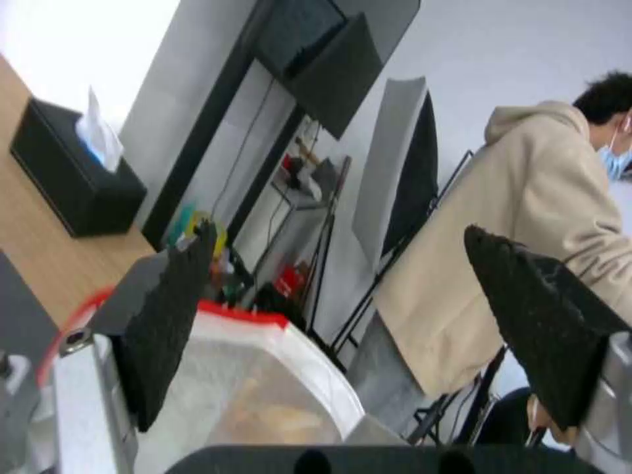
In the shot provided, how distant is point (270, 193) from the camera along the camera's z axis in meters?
1.67

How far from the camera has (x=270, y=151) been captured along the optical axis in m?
1.34

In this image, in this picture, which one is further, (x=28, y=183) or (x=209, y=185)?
(x=209, y=185)

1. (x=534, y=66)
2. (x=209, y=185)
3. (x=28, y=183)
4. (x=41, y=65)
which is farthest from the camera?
(x=534, y=66)

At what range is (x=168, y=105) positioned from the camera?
2.663 ft

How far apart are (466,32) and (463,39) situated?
4.1 cm

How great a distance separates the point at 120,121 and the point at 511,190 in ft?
3.19

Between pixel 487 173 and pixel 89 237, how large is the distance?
0.95m

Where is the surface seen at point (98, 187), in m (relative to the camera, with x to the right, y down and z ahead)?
(-0.401, -0.065, 0.584)

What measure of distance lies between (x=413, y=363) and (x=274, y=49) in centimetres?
70.3

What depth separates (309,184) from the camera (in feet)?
6.92

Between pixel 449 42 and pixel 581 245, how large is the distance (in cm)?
212.3

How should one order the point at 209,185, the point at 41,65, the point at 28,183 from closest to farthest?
the point at 28,183 → the point at 41,65 → the point at 209,185

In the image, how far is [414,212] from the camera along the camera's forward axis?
162.4 cm

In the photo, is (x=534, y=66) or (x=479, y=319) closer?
(x=479, y=319)

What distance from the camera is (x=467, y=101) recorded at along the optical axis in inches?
94.87

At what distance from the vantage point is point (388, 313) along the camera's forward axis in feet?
3.06

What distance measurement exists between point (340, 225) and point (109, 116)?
218.4 cm

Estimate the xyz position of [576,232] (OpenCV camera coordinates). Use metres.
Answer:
(0.568, -0.004, 0.690)

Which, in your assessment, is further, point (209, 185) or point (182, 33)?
point (209, 185)

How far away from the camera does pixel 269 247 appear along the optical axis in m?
1.84

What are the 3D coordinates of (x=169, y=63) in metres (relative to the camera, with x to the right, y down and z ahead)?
(-0.347, -0.303, 0.750)

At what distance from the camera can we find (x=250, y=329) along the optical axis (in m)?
0.28
